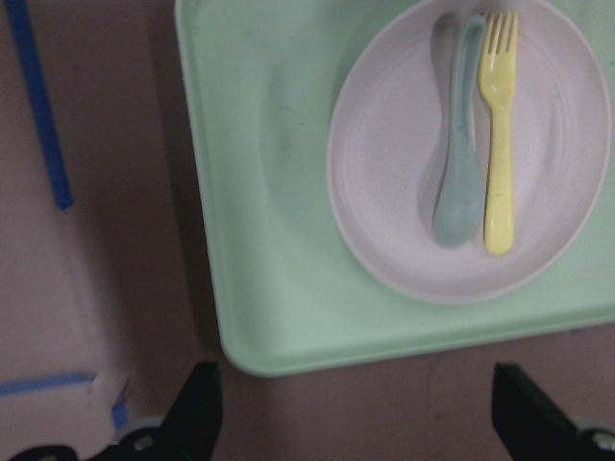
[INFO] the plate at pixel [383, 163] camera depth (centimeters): 29
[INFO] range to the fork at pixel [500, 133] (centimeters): 30
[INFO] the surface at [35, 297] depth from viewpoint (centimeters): 26
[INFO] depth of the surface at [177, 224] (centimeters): 27
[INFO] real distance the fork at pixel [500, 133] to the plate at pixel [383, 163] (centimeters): 8
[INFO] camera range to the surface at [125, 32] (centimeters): 24
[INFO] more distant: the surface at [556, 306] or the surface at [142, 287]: surface at [556, 306]
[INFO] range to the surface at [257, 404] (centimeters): 32
